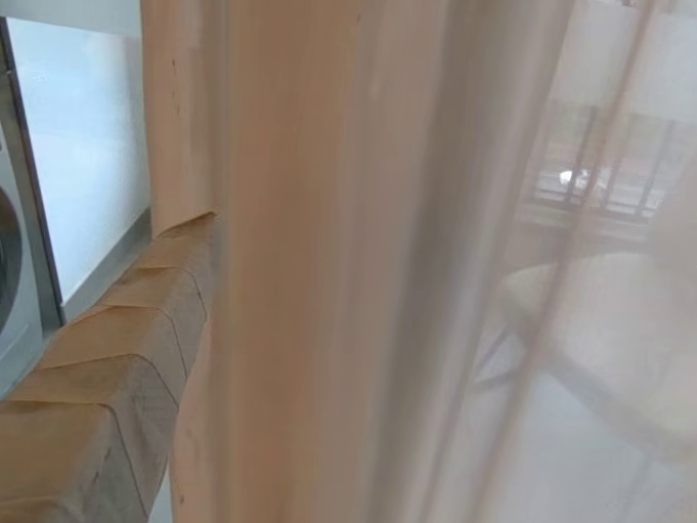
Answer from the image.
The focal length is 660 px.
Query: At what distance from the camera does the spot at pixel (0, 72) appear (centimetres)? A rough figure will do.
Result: Close to 141 centimetres.
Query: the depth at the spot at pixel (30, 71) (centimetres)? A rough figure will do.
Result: About 150 centimetres.
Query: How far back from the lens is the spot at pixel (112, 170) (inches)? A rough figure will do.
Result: 76 inches or so.
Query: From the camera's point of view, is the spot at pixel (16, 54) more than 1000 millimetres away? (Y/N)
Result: Y.
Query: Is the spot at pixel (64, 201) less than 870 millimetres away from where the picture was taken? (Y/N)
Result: N.
